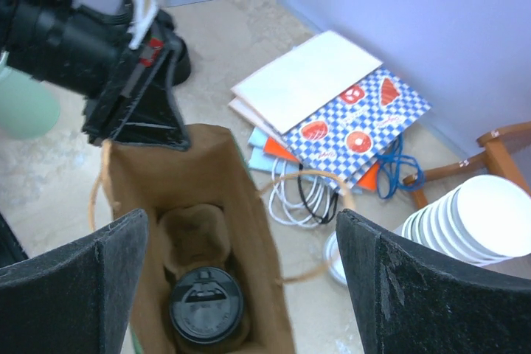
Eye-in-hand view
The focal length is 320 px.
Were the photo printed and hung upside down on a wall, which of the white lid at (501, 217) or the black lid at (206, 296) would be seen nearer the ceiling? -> The black lid
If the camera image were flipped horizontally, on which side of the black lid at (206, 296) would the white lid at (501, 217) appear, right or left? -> Left
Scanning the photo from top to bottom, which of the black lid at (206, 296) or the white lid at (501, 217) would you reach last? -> The black lid
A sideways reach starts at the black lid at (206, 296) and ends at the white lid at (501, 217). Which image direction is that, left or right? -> Right
